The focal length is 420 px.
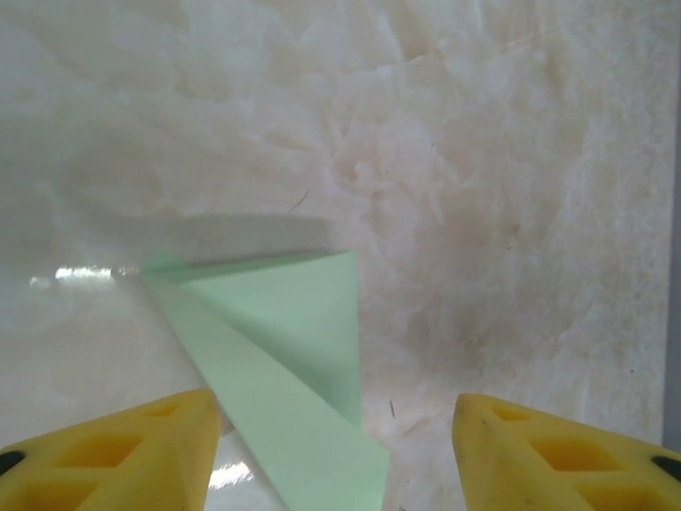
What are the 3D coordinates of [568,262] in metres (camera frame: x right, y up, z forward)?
(0.193, -0.003, 0.341)

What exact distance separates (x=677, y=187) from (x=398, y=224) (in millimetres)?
521

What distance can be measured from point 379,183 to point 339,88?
4.8 centimetres

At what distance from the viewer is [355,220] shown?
0.198 meters

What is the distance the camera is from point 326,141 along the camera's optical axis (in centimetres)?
18.6

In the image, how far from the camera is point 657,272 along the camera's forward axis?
48.9 cm

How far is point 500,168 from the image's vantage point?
10.78 inches

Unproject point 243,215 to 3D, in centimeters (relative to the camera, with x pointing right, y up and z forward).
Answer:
(-3.5, 1.7, 16.2)

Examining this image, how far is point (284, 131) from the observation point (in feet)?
0.565

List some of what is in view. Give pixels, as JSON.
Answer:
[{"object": "paper plane", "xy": [287, 351]}]

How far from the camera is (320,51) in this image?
0.182 metres

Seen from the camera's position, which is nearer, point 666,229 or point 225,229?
point 225,229

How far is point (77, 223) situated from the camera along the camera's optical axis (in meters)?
0.128

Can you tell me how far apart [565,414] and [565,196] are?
0.596 ft

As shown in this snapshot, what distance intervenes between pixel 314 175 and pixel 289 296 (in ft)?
0.216

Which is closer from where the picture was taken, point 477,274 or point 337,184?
point 337,184

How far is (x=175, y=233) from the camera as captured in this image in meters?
0.147
